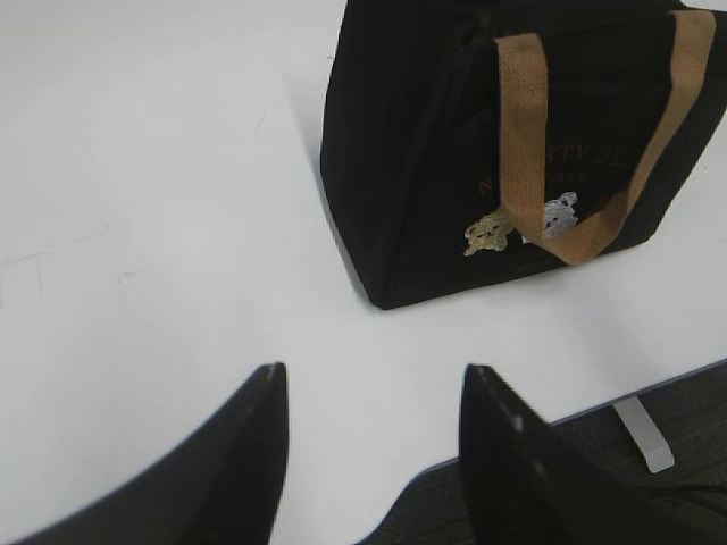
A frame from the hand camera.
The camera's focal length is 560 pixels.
Q: Could you estimate how far the black bag @ 432,170 is from the camera in millimetres?
A: about 320 millimetres
Q: What's the additional depth of point 211,263 compared with point 477,75 in millimetres?
A: about 140 millimetres
Q: Of point 277,82 and point 151,361, which one is farther from the camera?
A: point 277,82
Q: Find the depth of point 446,317. Give it in millimetres.
A: about 404 millimetres
